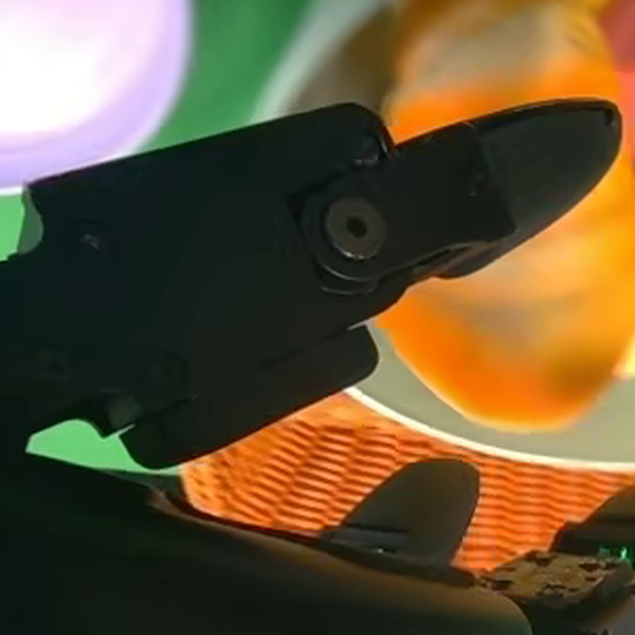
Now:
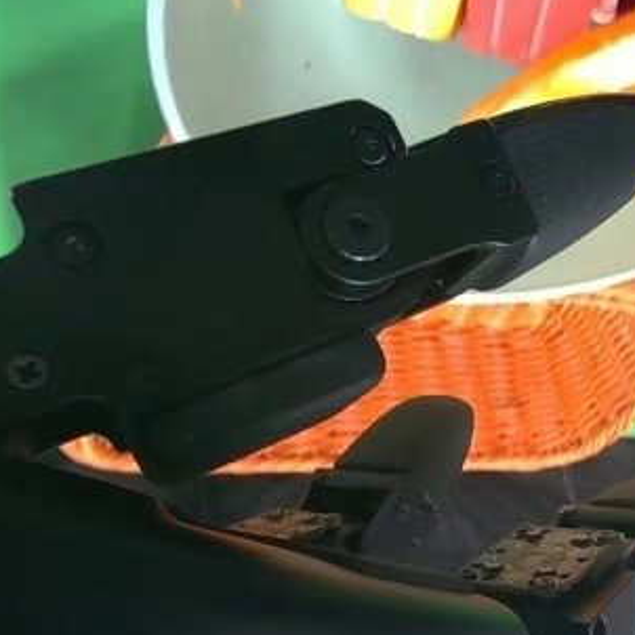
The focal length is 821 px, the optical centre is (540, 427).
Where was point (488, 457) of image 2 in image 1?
hidden
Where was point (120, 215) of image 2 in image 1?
on the gripper
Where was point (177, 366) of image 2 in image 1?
on the gripper
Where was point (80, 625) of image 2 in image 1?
on the gripper
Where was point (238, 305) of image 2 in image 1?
on the gripper
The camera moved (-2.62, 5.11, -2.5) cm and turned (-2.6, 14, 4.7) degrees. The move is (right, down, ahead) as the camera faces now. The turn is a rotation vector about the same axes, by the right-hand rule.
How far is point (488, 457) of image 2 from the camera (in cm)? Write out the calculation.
In image 1: hidden, so can't triangulate
Depth by eye ≈ 48.3 cm
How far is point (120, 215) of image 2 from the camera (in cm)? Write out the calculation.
In image 1: it moves with the camera, so can't triangulate
Depth by eye ≈ 7.1 cm
